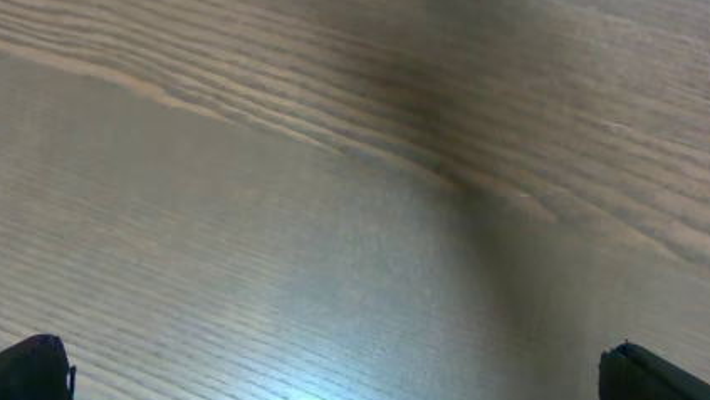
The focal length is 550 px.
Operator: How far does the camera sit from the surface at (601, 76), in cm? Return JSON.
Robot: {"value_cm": 35.1}
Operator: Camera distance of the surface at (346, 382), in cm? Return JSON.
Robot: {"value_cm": 32.9}
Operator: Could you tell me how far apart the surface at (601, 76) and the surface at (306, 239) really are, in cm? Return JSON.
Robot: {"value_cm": 21.5}
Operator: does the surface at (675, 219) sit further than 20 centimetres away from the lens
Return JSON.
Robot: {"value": true}
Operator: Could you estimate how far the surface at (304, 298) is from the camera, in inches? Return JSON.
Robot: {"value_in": 13.2}
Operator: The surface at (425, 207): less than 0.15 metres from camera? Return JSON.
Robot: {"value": false}
